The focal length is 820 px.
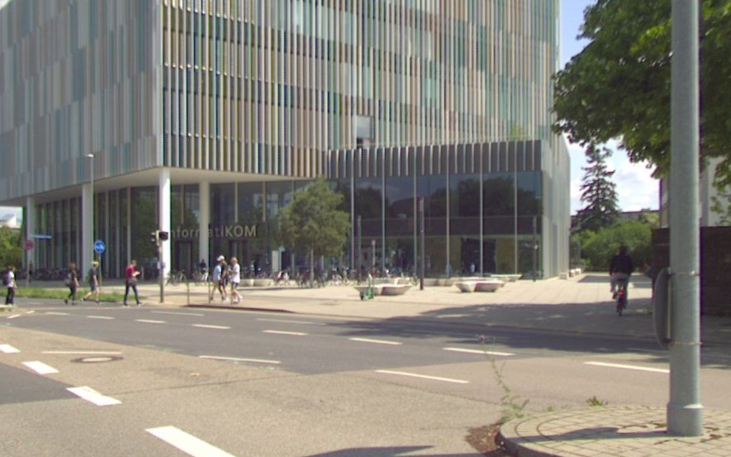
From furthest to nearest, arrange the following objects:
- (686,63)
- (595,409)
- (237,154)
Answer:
(237,154)
(595,409)
(686,63)

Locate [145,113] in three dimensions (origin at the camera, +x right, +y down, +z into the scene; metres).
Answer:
(-15.63, -7.90, 57.77)

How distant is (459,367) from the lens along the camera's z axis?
11799 mm

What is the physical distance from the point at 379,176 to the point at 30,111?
35.5m

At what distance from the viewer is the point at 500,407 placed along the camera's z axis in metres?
8.05

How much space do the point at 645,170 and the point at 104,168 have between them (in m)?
45.5

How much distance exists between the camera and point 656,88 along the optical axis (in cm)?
2001

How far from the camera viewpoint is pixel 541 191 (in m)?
61.9

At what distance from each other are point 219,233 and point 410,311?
139 feet

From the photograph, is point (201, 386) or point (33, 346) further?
point (33, 346)

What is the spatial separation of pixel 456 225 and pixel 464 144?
51.3 ft

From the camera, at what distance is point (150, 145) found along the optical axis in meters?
56.9

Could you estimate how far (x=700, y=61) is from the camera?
6220 mm

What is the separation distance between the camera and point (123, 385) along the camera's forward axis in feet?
32.4

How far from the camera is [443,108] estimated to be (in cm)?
7521

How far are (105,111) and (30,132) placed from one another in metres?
17.4

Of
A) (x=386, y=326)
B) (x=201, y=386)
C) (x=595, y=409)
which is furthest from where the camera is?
(x=386, y=326)

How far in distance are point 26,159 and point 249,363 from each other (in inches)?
2857

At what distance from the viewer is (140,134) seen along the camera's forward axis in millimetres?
58168

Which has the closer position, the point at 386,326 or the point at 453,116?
the point at 386,326

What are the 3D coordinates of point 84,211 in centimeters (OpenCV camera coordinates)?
(-2361, -144, 6764)

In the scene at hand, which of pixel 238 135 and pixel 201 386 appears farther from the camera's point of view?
pixel 238 135

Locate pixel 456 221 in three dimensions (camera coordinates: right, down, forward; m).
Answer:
(6.71, -0.43, 62.78)
